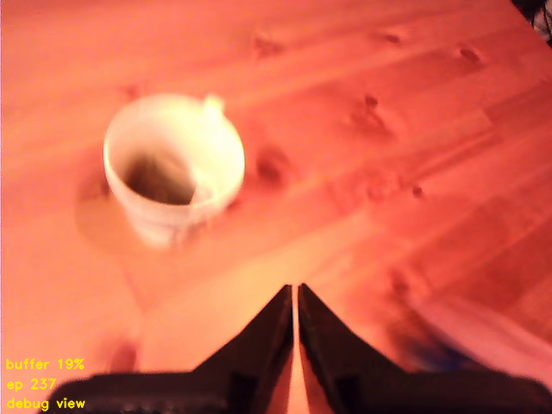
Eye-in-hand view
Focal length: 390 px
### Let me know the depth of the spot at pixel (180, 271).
0.289 meters

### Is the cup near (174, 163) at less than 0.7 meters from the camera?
yes

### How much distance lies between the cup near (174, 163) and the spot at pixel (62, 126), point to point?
0.096 meters

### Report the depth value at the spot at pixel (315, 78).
0.405 meters

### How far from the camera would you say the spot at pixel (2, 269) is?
0.258 meters

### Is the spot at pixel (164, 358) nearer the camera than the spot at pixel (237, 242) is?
yes

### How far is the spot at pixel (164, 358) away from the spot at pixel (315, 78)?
0.300 meters

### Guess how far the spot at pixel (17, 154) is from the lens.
0.291 meters

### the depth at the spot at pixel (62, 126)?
0.309 meters

